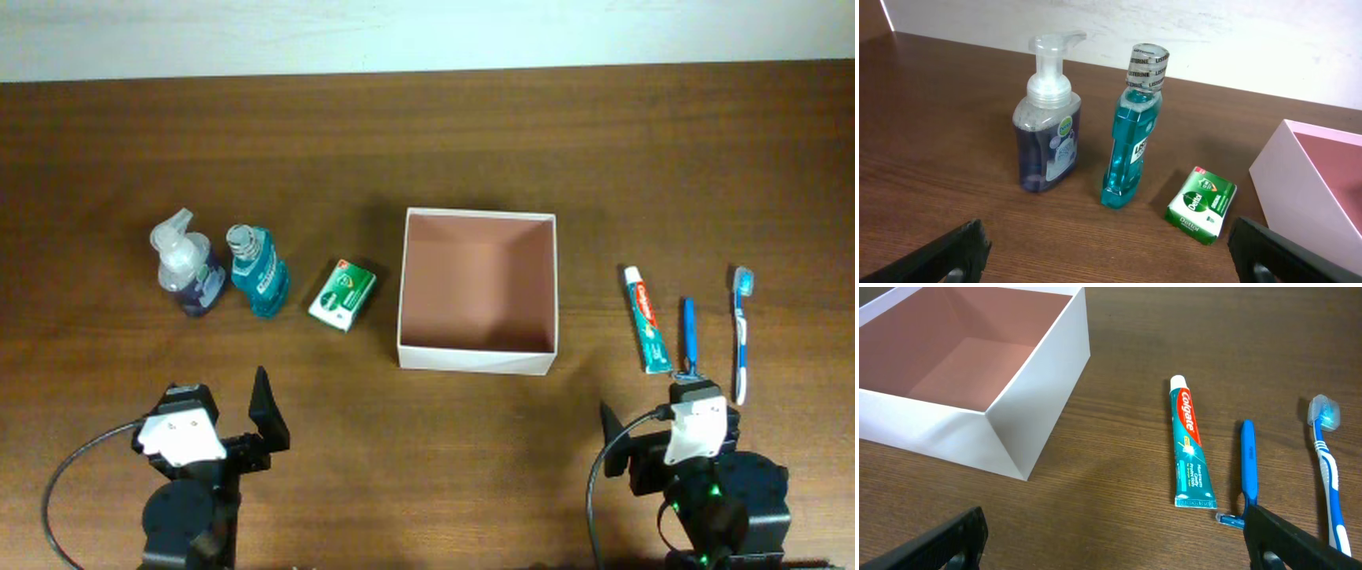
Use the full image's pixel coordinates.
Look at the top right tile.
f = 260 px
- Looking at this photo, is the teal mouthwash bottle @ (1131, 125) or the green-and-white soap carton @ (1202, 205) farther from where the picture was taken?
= green-and-white soap carton
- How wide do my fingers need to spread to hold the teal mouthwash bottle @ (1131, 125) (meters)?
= 0.037
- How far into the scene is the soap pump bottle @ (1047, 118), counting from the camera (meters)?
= 0.237
